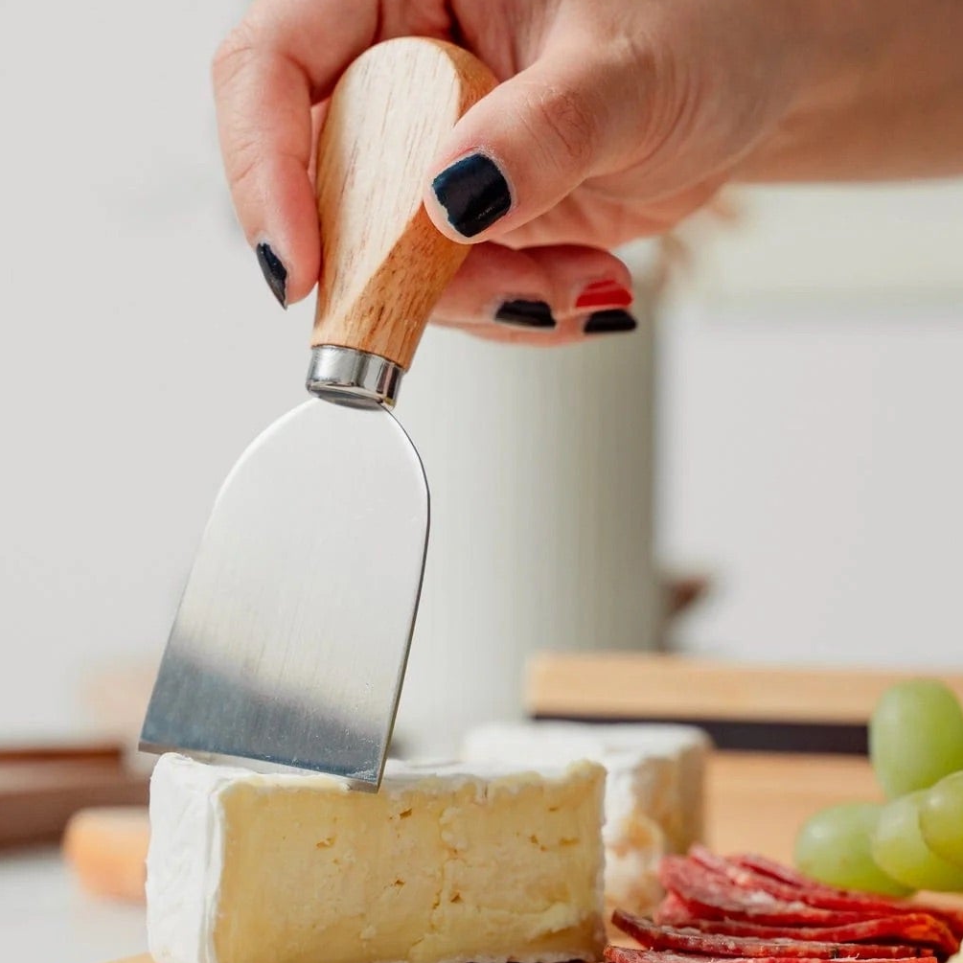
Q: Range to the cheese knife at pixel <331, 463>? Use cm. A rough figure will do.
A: About 51 centimeters from the camera.
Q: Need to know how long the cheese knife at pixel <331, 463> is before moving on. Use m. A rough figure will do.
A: Somewhere around 0.13 meters.
